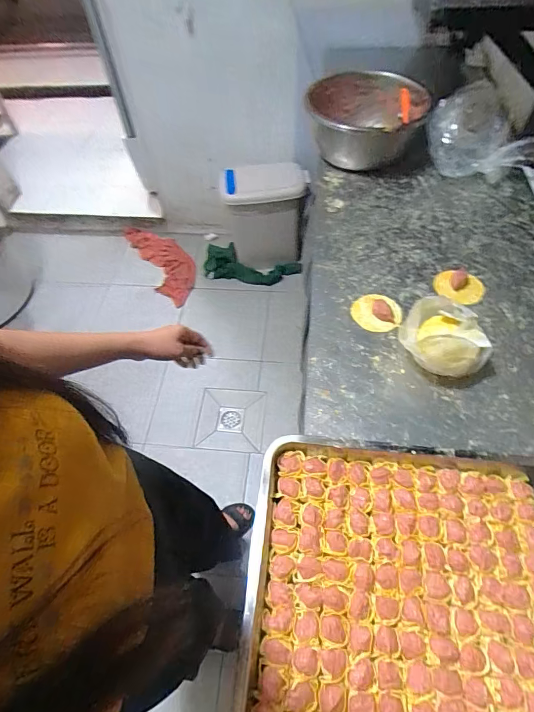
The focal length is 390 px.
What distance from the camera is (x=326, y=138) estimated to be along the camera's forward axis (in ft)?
3.040

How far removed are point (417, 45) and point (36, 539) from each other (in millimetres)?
1655

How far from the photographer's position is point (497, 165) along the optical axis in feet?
2.825

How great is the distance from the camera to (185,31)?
1518 millimetres

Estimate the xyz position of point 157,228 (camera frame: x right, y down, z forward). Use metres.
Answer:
(-0.561, -0.652, 2.021)

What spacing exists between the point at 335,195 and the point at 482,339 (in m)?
0.497

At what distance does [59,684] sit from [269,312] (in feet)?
5.220

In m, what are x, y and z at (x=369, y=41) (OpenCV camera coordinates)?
(0.346, -1.055, 1.323)

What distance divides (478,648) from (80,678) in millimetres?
405

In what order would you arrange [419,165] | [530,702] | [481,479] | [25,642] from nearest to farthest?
[25,642]
[530,702]
[481,479]
[419,165]

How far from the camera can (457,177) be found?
2.915ft

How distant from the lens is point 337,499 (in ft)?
1.645

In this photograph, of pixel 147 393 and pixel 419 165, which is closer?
pixel 419 165

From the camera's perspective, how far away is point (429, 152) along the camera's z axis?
865 millimetres

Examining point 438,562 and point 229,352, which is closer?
point 438,562

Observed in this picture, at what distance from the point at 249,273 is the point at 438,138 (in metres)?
1.129

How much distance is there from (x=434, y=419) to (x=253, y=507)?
0.880 meters

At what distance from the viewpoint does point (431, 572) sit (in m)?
0.453

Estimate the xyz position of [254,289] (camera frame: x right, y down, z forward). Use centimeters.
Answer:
(-5.7, -31.3, 184.0)

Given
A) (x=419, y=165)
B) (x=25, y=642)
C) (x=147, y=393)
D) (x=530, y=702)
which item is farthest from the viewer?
(x=147, y=393)

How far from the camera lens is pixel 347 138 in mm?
876

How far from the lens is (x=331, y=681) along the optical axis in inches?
15.84
